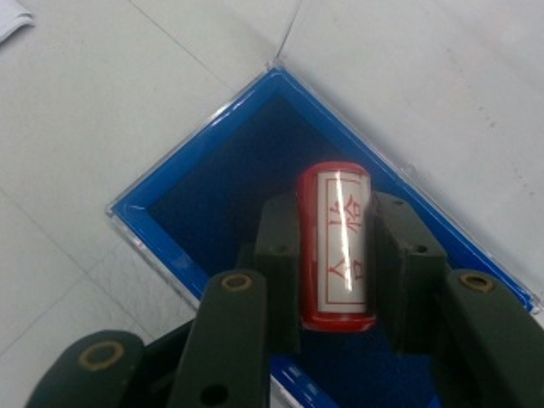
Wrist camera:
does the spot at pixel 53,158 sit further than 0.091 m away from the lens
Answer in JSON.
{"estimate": true}
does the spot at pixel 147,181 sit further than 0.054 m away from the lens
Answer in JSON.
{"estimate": true}
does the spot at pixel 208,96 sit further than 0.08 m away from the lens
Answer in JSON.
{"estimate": true}
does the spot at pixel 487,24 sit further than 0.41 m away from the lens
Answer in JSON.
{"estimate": false}
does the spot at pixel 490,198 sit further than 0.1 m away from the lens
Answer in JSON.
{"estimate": true}
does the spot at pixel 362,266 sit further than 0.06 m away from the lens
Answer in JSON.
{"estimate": true}
